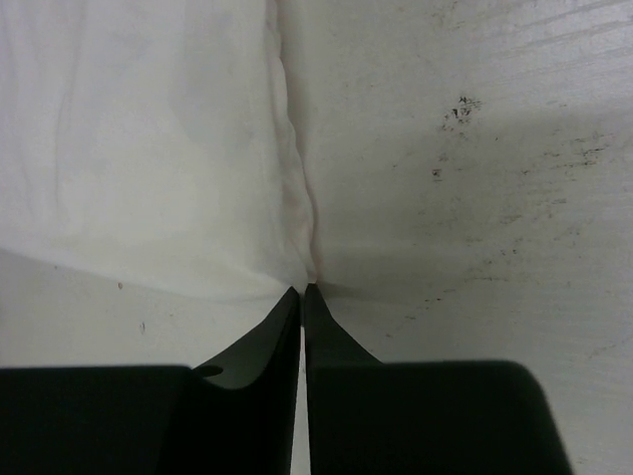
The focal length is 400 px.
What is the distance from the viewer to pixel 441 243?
0.121 m

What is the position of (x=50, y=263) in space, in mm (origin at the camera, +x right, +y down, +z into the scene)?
(-177, 17, 259)

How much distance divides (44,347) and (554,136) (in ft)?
1.182

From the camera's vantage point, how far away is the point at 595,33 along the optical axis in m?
0.090

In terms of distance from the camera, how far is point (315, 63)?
126mm

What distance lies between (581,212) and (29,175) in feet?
0.934

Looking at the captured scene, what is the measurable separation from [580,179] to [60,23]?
0.737 ft

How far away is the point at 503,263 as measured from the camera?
0.372 feet

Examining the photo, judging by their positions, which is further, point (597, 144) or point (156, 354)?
point (156, 354)

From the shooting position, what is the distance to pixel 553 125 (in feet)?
0.322

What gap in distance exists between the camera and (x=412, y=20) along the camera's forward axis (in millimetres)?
108

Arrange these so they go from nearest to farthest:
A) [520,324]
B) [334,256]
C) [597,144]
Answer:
[597,144] → [520,324] → [334,256]

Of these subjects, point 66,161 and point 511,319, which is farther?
point 66,161

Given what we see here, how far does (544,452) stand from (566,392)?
0.106 metres

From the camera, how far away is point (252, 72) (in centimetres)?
13.8

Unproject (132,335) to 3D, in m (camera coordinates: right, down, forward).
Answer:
(-0.108, 0.058, 0.230)

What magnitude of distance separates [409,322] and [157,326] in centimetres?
14.4

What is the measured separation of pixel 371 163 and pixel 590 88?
59 mm

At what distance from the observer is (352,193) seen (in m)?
0.132

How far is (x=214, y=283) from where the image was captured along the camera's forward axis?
0.179 m

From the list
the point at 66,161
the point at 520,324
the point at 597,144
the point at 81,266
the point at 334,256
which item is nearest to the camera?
the point at 597,144

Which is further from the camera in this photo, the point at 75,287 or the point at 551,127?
the point at 75,287

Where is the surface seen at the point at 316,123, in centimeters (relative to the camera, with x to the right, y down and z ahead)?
(0.0, -3.8, 13.2)
